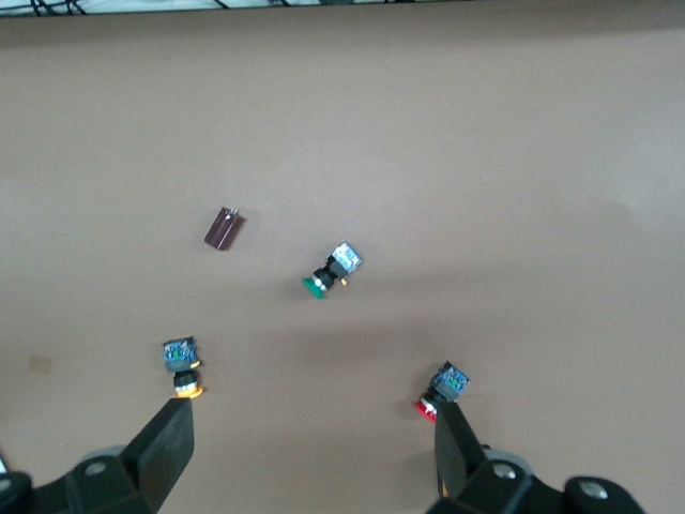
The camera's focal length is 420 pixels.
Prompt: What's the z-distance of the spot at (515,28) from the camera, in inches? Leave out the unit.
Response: 21.4

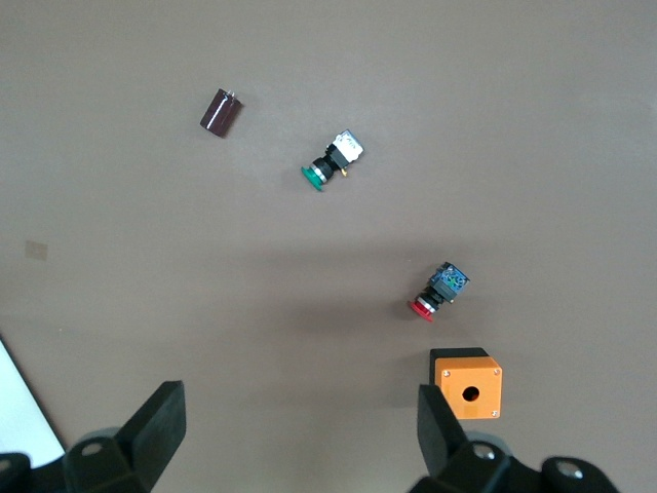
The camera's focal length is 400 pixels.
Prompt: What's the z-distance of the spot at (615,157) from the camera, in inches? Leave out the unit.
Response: 20.3

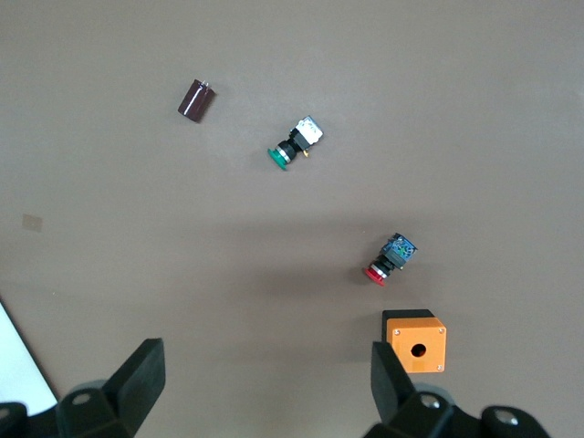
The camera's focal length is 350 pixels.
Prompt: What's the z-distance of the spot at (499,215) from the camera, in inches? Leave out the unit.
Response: 21.1

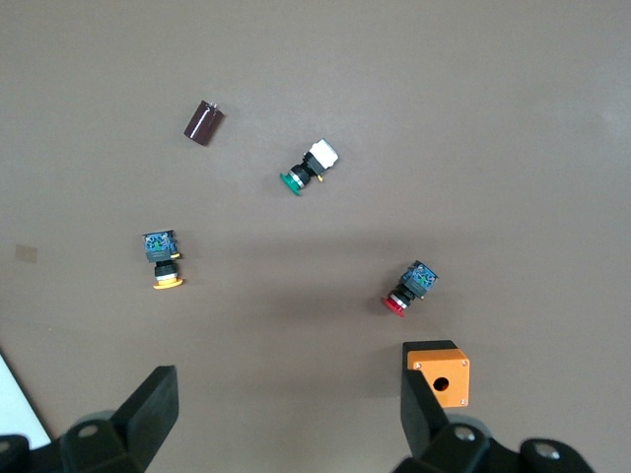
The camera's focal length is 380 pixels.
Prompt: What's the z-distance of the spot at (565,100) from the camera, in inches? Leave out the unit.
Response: 20.6

